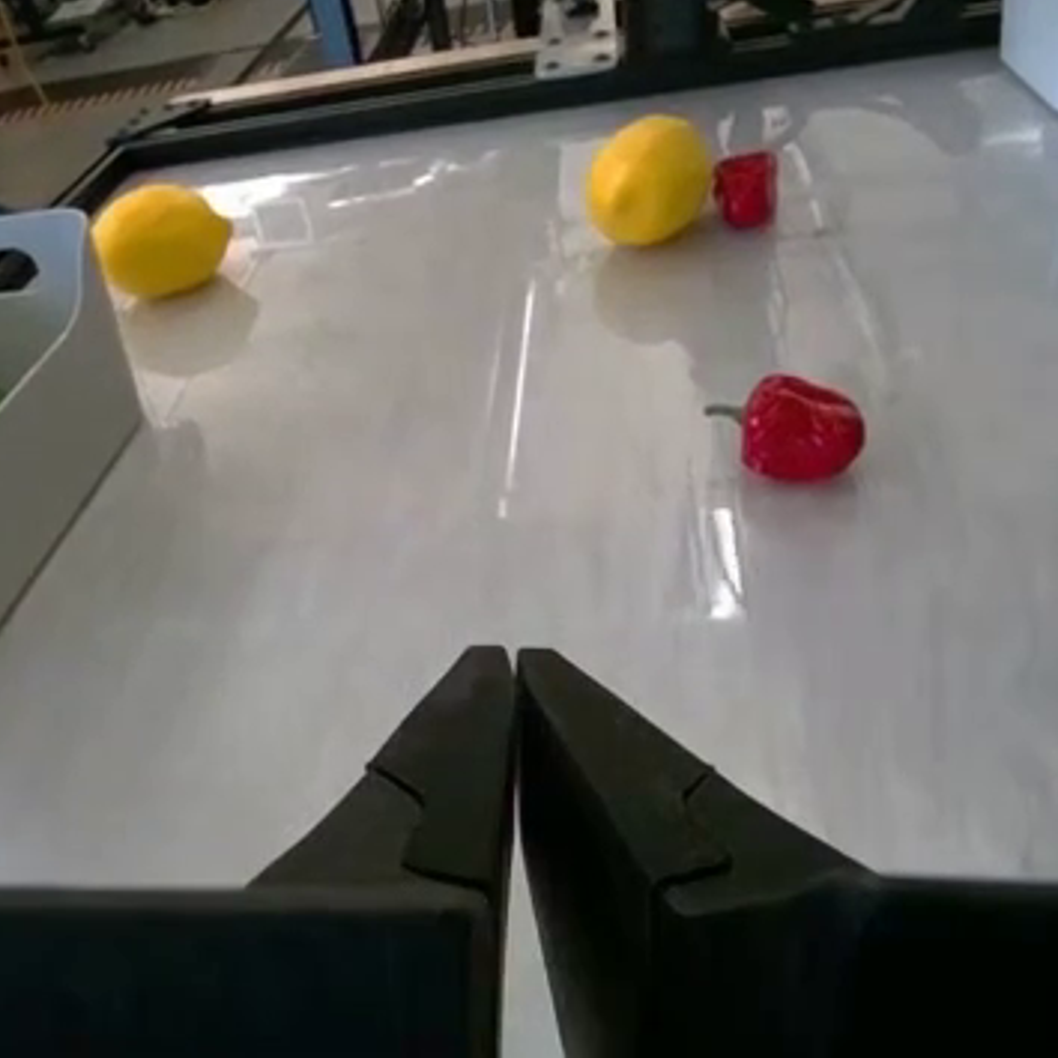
### The red pepper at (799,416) doesn't move. Which direction in the frame, up or down, does the yellow lemon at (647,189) have to travel to reach it?
down

### Would you say the yellow lemon is wider than 30 millimeters?
yep

### Would moving the red pepper left or right bring it to the horizontal centre of the image?
left

